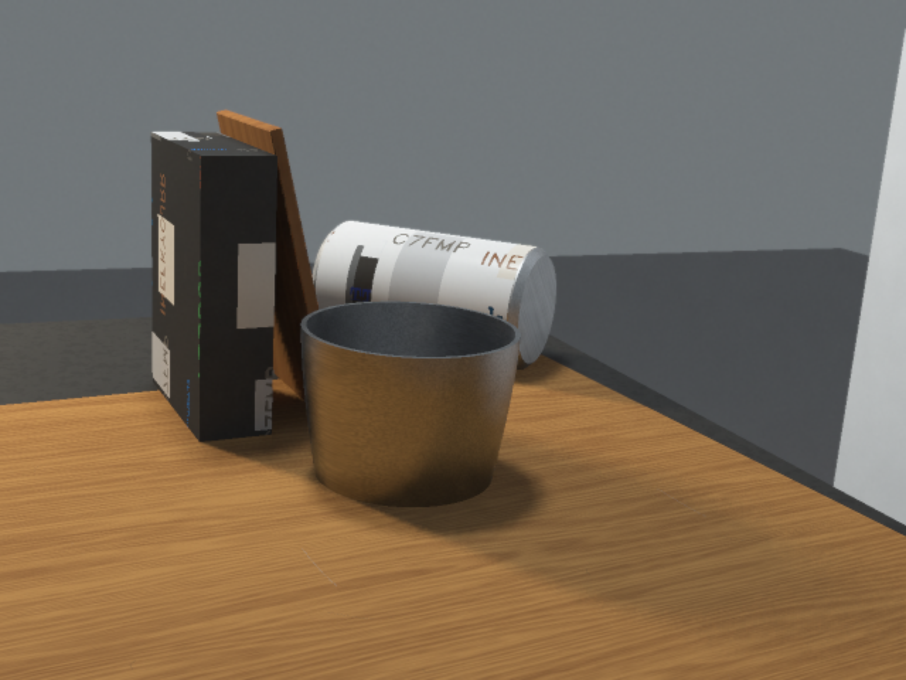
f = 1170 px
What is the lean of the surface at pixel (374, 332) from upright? ~4 deg
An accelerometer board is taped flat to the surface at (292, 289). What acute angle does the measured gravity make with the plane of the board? ~13 deg
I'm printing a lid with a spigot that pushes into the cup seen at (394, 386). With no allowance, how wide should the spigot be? ~83 millimeters
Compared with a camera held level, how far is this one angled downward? ~15 deg
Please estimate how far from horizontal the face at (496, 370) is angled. ~87 deg
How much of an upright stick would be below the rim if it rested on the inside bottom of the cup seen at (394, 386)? ~57 millimeters
